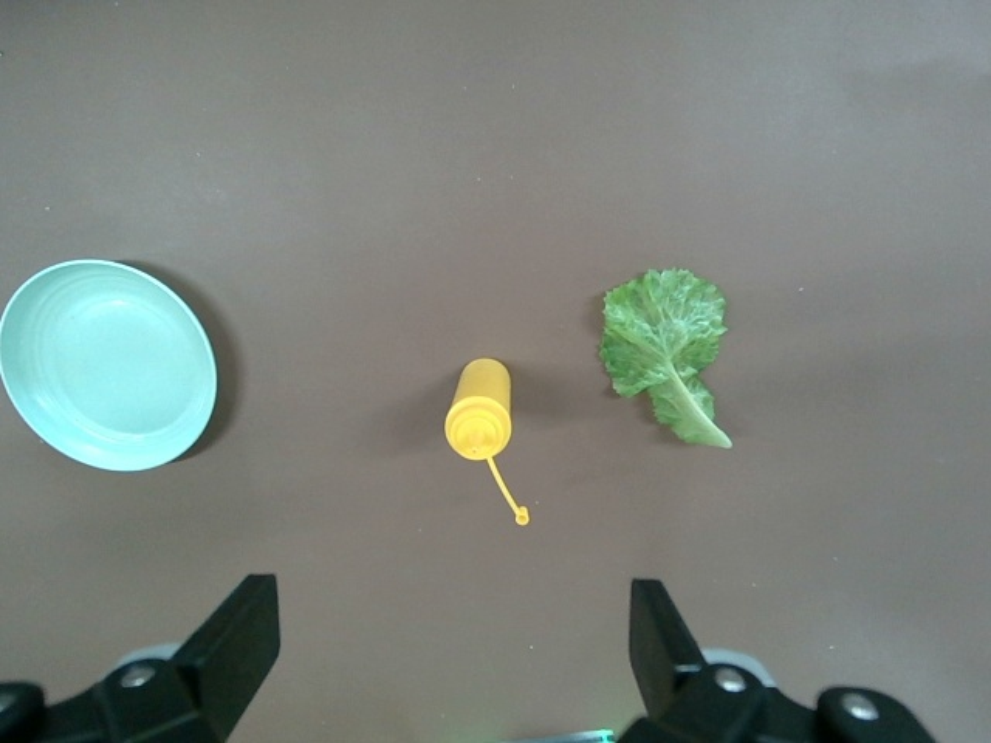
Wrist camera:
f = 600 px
> Seen in this image, does the green lettuce leaf lie left or right of the gripper?
right
> The green lettuce leaf is the target. Which way does the yellow squeeze bottle have to move in the image to reach it, right or left?
right
